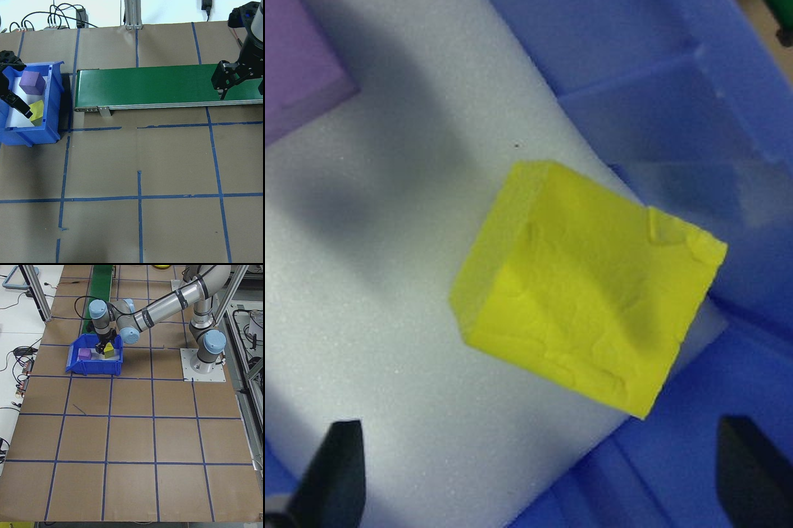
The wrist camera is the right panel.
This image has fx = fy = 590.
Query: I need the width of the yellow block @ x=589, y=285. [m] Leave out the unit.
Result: 0.079
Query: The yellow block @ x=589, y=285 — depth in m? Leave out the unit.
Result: 0.172
